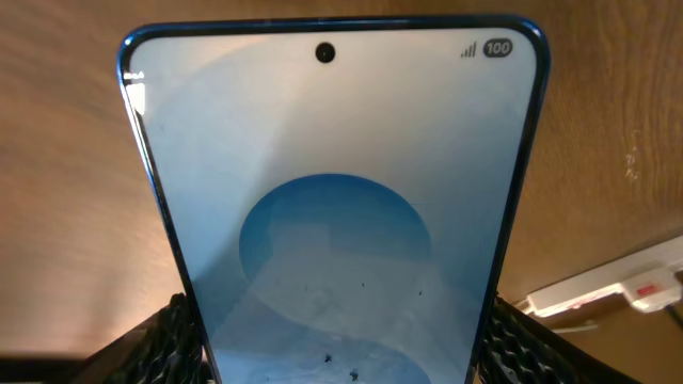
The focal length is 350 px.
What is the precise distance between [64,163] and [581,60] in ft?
0.781

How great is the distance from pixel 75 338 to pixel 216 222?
32.2 cm

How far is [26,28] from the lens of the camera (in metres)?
0.107

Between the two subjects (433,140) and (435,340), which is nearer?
(433,140)

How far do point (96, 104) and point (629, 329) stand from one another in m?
0.939

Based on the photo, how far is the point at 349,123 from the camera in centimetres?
6.3

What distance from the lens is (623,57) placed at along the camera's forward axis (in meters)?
0.164

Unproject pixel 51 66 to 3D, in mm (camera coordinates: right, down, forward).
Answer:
(-99, -43, 117)

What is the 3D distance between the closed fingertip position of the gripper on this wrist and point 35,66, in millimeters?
130

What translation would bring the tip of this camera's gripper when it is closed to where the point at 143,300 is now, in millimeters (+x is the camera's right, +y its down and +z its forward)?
(-151, 49, 168)

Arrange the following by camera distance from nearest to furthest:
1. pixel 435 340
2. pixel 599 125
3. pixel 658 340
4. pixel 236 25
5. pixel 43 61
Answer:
pixel 236 25 → pixel 435 340 → pixel 43 61 → pixel 599 125 → pixel 658 340

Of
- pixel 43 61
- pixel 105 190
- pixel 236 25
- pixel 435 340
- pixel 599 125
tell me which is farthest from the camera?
pixel 599 125

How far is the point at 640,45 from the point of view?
160 mm

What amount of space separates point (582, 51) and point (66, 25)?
202mm

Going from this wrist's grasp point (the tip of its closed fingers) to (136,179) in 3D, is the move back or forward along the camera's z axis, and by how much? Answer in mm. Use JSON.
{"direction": "forward", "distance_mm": 70}

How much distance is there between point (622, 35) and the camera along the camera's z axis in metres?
0.154

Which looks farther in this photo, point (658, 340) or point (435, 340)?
point (658, 340)

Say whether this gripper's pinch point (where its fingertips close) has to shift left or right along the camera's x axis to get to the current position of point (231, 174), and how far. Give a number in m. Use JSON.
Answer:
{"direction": "left", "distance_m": 0.021}

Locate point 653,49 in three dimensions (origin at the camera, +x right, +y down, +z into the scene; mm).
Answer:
(149, -68, 164)

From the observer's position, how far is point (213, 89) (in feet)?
0.203

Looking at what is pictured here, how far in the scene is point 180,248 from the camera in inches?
3.06

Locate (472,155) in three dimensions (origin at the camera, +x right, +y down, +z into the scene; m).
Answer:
(0.024, -0.007, 0.065)

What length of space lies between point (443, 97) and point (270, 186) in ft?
0.120

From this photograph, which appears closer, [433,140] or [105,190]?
[433,140]

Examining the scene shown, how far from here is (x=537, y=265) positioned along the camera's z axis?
374mm

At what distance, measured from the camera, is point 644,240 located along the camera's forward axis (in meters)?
0.384

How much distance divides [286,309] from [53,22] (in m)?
0.114
